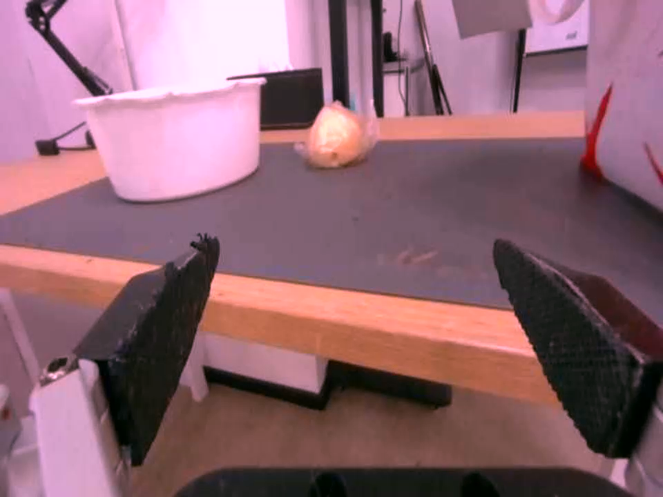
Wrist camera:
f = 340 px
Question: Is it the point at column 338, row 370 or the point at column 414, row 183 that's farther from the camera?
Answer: point at column 338, row 370

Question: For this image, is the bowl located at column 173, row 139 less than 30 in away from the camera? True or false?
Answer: True.

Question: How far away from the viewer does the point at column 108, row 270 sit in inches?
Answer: 11.6

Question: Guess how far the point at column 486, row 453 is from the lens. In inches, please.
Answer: 40.2

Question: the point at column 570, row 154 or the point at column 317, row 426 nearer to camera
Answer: point at column 570, row 154

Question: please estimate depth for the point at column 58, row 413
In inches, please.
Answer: 2.5

